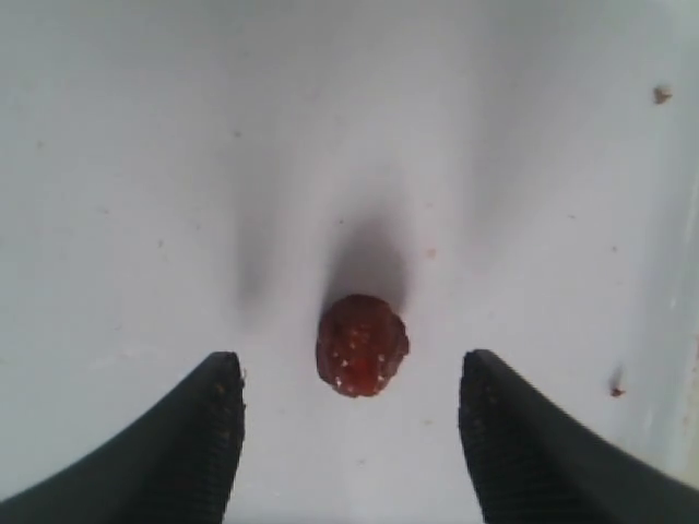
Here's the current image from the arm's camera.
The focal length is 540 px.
**Question:** Determine the vertical component, in the gripper camera image, of the date at (360, 344)'s offset from the gripper's pointing line. Answer in millimetres. Number only. Use signs: + is up.
**Answer:** 8

**Question:** how much further forward from the gripper tips to the date at (360, 344)
Answer in millimetres. Number only.
**Answer:** 6

